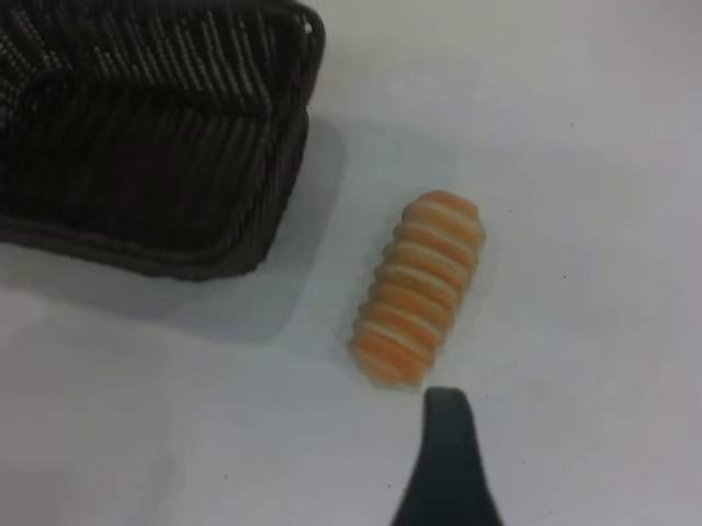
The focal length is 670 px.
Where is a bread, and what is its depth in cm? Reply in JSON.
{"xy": [425, 273], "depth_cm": 44.5}
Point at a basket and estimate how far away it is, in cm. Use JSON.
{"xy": [155, 121], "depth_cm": 55.0}
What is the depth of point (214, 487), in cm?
43.4
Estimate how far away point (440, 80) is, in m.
0.561
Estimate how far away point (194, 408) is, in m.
0.456
